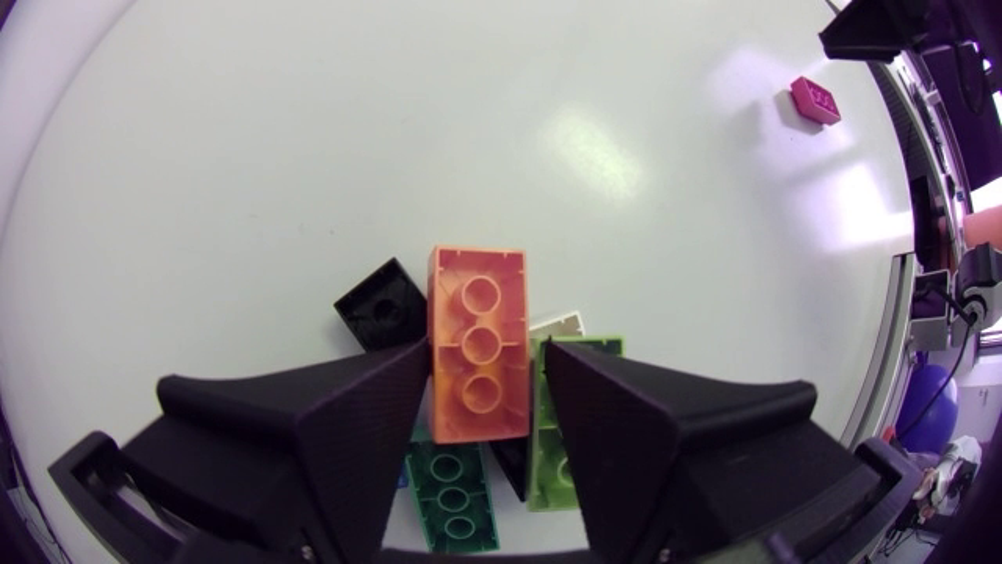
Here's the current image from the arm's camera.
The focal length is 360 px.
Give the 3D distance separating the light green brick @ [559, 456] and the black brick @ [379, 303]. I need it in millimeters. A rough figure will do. 89 millimetres
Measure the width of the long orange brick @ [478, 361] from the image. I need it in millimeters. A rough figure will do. 37 millimetres
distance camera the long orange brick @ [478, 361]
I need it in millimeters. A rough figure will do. 127 millimetres
